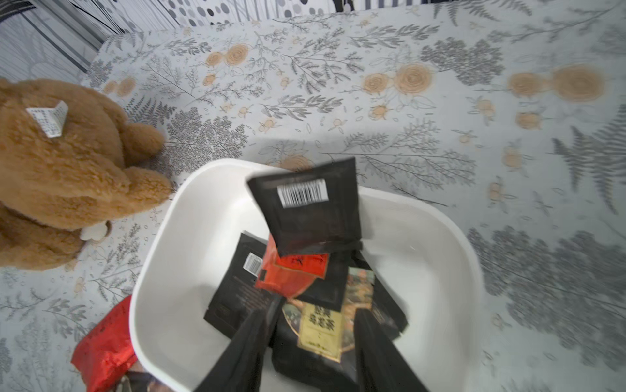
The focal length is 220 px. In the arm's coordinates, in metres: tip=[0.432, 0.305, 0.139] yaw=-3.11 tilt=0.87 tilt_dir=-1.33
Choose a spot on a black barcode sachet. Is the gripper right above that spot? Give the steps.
Black barcode sachet: at (311, 206)
Where the gripper would land: (338, 307)
Offset right in the image ≈ -0.014 m
Offset up in the image ≈ 0.069 m
Image right, in the arm's axes = (cos(yaw), sin(yaw)) = (cos(-3.11), sin(-3.11)) = (-1.000, -0.032)
Image up, in the arm's axes = (-sin(yaw), cos(yaw)) = (0.032, -1.000)
Move = offset right × image right + offset up × image up = -0.014 × (-1.000, -0.032) + 0.069 × (0.032, -1.000) = (0.016, -0.069) m
Goal = tip + move = (0.432, 0.305) + (0.016, -0.069) = (0.448, 0.236) m
Length of the move = √(0.016² + (-0.069)²) = 0.071 m
Lined up (within 0.02 m)? 0.071 ≥ 0.02, so no
